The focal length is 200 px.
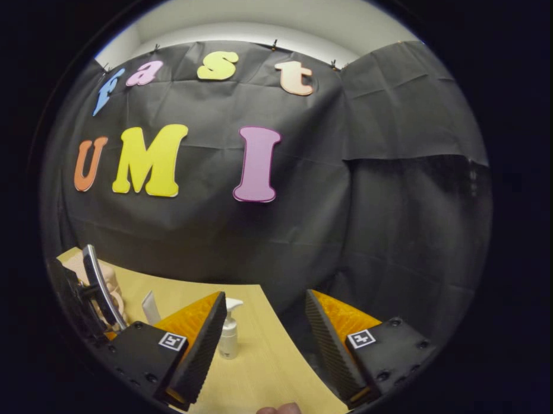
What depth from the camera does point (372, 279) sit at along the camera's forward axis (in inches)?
26.40

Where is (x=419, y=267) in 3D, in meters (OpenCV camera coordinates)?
(0.535, 0.251, 0.502)

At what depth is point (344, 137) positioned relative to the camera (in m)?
0.885

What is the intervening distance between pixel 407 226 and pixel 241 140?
752mm

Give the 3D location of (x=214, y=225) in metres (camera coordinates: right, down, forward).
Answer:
(-0.228, 0.075, 0.653)

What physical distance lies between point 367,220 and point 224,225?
0.608 m

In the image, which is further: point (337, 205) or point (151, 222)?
point (337, 205)

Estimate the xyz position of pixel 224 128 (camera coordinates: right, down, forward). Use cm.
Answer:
(-20.5, -36.3, 67.2)

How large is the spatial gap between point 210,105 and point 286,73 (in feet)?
1.652

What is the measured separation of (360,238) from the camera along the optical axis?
2.535 feet

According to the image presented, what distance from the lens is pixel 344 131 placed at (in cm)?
88.9

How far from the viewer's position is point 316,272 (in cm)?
79.1

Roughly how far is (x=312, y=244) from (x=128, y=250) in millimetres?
796

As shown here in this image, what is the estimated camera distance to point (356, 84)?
822mm

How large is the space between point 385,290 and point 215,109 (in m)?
1.122

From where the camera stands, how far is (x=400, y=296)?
0.531 m

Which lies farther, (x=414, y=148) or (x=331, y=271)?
(x=331, y=271)

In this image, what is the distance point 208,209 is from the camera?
64.3cm

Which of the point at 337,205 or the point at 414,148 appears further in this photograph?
the point at 337,205

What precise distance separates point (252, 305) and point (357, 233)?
57.0 cm

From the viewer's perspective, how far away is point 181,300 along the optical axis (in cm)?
47.9
